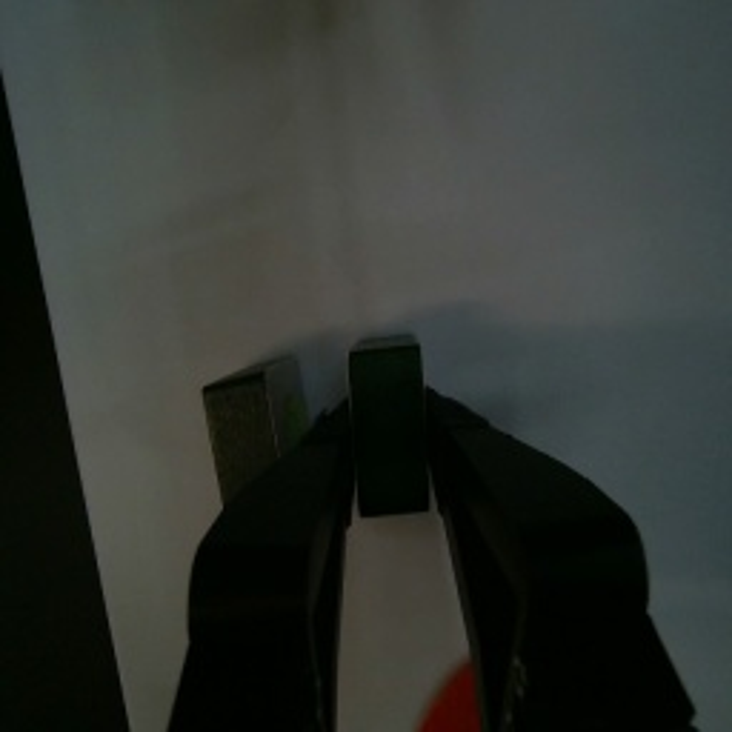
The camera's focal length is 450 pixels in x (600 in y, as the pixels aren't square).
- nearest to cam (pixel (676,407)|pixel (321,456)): pixel (321,456)
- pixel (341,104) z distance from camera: 15 cm
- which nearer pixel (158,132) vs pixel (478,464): pixel (478,464)
